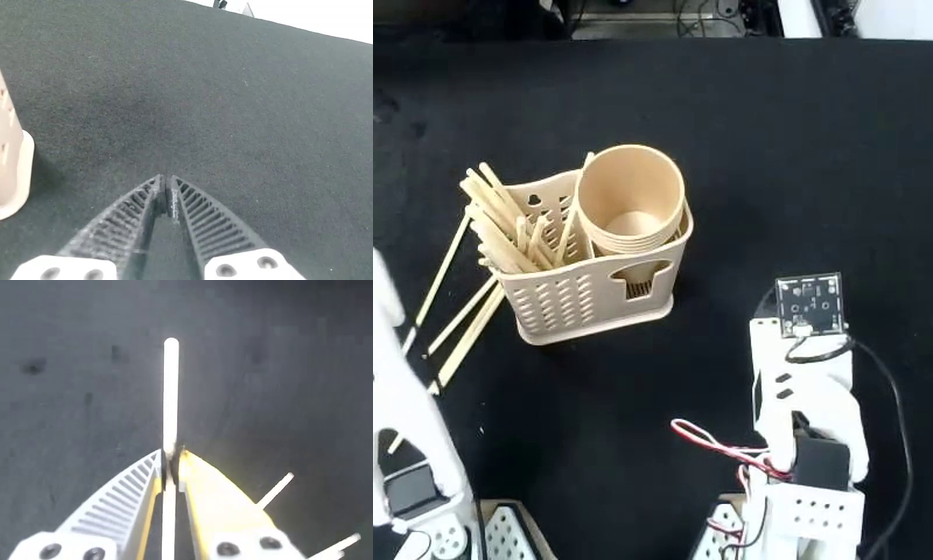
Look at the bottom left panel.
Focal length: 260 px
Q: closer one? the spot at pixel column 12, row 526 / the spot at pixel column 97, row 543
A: That would be the spot at pixel column 97, row 543.
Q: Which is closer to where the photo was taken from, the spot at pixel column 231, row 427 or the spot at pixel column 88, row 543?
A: The spot at pixel column 88, row 543 is the nearer one.
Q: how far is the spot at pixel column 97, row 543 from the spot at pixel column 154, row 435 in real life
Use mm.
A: It comes to 157 millimeters.
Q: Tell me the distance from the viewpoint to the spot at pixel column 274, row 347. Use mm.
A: Depth: 238 millimeters.
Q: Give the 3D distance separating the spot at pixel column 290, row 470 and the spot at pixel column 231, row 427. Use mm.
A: About 66 millimeters apart.
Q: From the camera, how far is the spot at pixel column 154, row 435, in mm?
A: Its depth is about 229 millimeters.
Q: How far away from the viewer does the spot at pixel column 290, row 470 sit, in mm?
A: It's about 238 millimeters away.
